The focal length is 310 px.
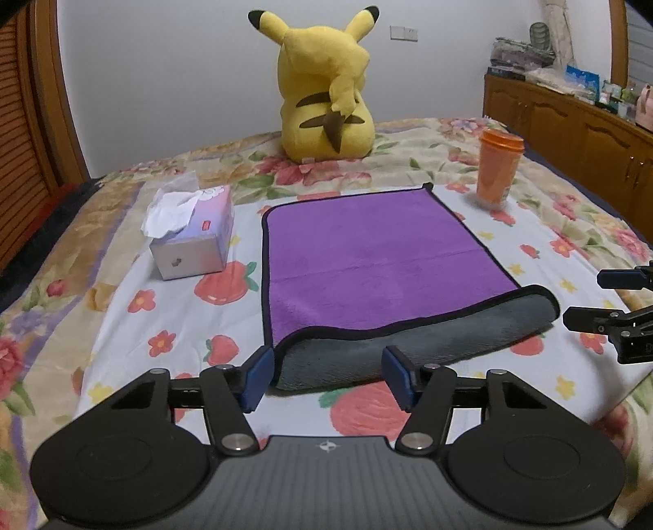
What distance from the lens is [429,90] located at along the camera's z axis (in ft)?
4.92

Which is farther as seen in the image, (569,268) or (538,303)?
(569,268)

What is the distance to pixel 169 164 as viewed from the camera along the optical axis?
76.6 centimetres

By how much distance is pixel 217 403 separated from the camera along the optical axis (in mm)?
75

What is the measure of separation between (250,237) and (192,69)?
1.43 metres

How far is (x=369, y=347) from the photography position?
0.25 meters

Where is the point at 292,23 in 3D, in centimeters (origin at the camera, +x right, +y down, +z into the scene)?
(-19.1, -134.3, 113.9)

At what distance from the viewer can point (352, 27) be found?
1.941 ft

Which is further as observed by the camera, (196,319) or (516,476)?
(196,319)

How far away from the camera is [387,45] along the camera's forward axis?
1284 mm

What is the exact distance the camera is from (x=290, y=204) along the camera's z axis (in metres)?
0.48

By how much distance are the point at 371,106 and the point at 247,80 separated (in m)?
0.71

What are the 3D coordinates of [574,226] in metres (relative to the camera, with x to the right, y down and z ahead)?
(0.482, -0.112, 0.448)

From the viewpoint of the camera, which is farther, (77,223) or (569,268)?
(77,223)

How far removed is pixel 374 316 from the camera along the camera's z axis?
294 millimetres

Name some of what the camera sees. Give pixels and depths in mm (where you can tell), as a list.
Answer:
- yellow plush toy (326, 89): 590 mm
- purple towel (367, 253): 371 mm
- orange cup (497, 169): 414 mm
- tissue box (191, 244): 330 mm
- wooden cabinet (571, 122)

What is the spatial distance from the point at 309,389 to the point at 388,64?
1768 mm

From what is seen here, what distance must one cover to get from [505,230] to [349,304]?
0.969ft
